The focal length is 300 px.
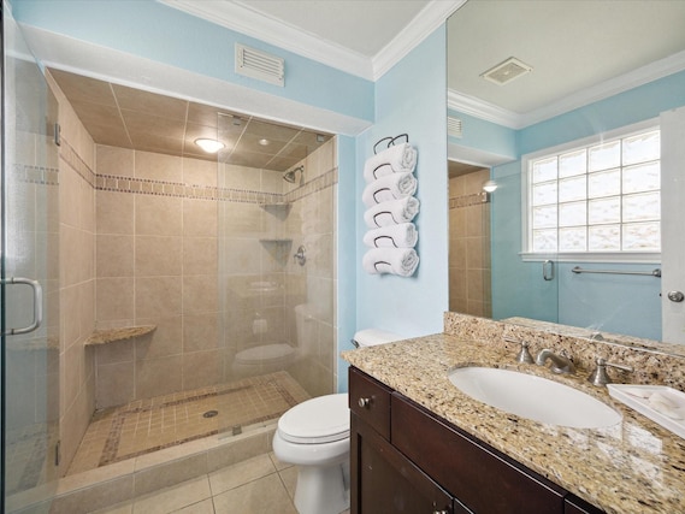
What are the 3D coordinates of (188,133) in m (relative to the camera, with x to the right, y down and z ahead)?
(-1.19, -0.95, 2.29)

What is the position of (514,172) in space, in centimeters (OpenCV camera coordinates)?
(71, -35, 123)

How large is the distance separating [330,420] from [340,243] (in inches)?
45.3

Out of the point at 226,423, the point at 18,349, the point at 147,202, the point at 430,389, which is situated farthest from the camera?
the point at 147,202

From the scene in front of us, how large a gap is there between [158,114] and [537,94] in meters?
2.19

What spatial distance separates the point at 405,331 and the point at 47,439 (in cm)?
179

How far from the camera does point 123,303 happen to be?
2.59 meters

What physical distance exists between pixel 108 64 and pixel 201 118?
0.67 metres

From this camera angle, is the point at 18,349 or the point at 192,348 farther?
the point at 192,348

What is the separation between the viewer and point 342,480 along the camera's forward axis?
5.01 feet

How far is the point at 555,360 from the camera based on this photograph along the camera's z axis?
37.5 inches

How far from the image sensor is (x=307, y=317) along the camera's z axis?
223 centimetres

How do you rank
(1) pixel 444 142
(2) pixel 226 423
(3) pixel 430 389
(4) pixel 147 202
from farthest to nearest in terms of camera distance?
(4) pixel 147 202, (2) pixel 226 423, (1) pixel 444 142, (3) pixel 430 389

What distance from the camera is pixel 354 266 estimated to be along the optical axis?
7.29 ft

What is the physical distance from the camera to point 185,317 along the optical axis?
111 inches

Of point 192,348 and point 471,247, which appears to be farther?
point 192,348

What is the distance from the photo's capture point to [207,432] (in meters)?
2.12

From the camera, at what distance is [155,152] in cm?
268

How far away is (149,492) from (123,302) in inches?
61.7

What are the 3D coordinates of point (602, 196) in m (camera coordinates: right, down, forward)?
(0.83, -0.19, 0.95)

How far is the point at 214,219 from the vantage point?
2.94m

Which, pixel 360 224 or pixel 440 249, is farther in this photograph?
pixel 360 224

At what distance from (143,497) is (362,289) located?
67.2 inches
